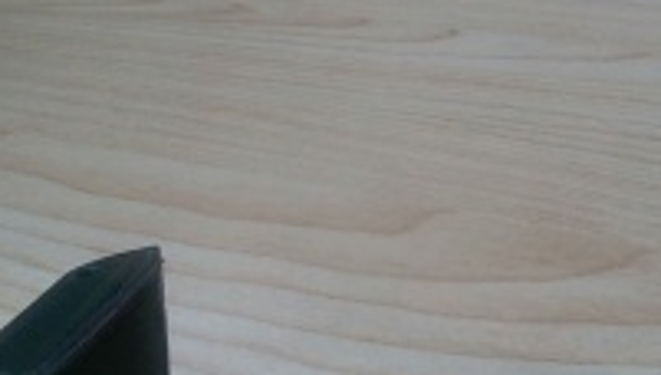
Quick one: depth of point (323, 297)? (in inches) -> Roughly 6.5 in from the viewpoint.
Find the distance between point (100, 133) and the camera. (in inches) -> Its depth is about 8.8 in.
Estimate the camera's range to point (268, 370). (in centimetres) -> Point (268, 370) sits about 14.9 cm away.
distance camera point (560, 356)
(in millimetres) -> 147 mm or so.
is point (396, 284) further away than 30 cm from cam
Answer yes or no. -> no
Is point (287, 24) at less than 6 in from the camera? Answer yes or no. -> no
